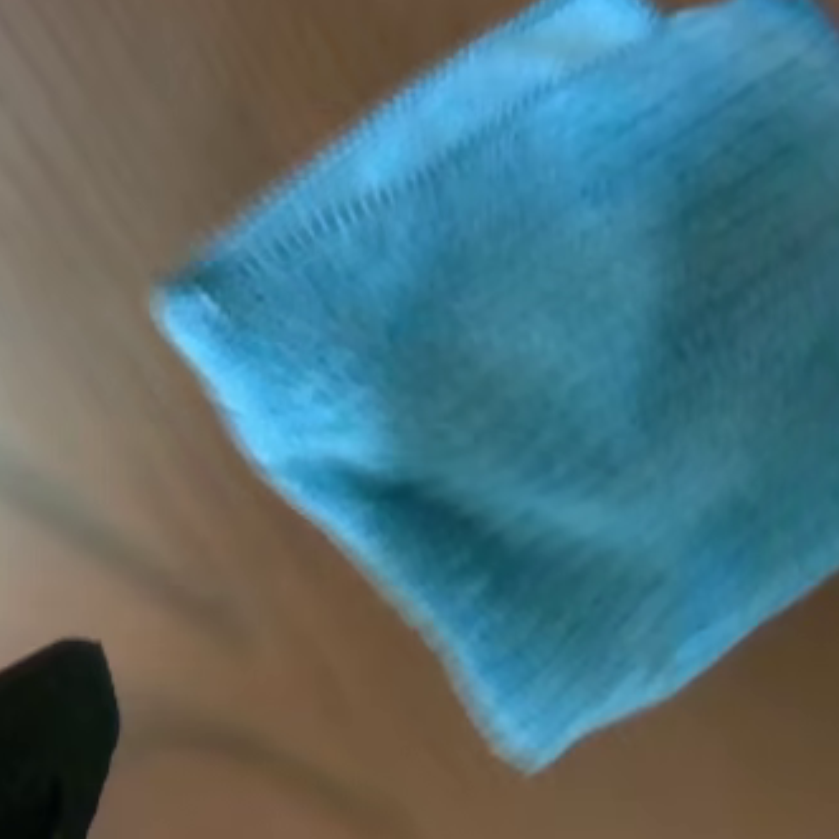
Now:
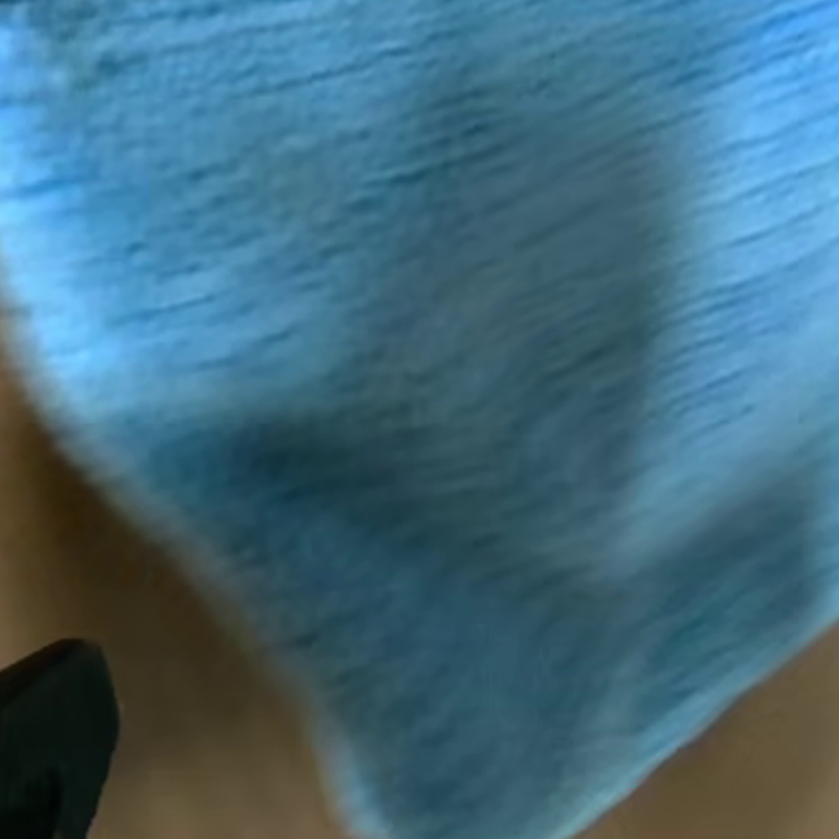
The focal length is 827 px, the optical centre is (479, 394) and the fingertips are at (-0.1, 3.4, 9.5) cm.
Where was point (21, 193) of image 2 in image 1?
[228, 365]
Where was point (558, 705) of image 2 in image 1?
[593, 625]
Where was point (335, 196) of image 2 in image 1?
[381, 326]
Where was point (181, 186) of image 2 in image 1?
[298, 343]
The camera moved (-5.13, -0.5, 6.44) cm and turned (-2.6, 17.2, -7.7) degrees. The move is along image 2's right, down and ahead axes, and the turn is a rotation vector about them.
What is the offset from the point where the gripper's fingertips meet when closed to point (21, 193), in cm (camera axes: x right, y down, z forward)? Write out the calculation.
Match in image 1: (228, 365)
Lens distortion: small
Corrected for the turn = (228, 365) rotated by (2.6, -17.2, 7.7) degrees = (-71, 262)
Shift in x = -71 − 21 = -92 px
Pixels from centre = -71 − 479 = -550 px
Depth = (focal length × move right − pixels from centre × move ahead) / shift = (827 × (-5.13) − (-550) × 6.44) / (-92) = (-4242.51 − (-3542)) / (-92) = -700.51 / (-92) = 7.6 cm
Right of the camera = (x − centre x) × depth / focal length = (21 − 479) × 7.6 / 827 = -4.2 cm
Down from the camera = (y − centre y) × depth / focal length = (193 − 394) × 7.6 / 827 = -1.8 cm
From the fingertips = (right, down, depth) − fingertips = (-4.2, -1.8, 7.6) − (-0.1, 3.4, 9.5) = (-4.1, -5.2, -1.9) cm
Would the fingertips close on that exact spot? no
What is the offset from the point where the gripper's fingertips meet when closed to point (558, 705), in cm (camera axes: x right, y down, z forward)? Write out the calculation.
Match in image 1: (593, 625)
Lens distortion: small
Corrected for the turn = (593, 625) rotated by (2.6, -17.2, 7.7) degrees = (314, 583)
Shift in x = 314 − 558 = -244 px
Pixels from centre = 314 − 479 = -165 px
Depth = (focal length × move right − pixels from centre × move ahead) / shift = (827 × (-5.13) − (-165) × 6.44) / (-244) = (-4242.51 − (-1062.6)) / (-244) = -3179.91 / (-244) = 13.0 cm
Right of the camera = (x − centre x) × depth / focal length = (558 − 479) × 13.0 / 827 = 1.2 cm
Down from the camera = (y − centre y) × depth / focal length = (705 − 394) × 13.0 / 827 = 4.9 cm
From the fingertips = (right, down, depth) − fingertips = (1.2, 4.9, 13.0) − (-0.1, 3.4, 9.5) = (1.3, 1.5, 3.5) cm
Would the fingertips close on that exact spot? no
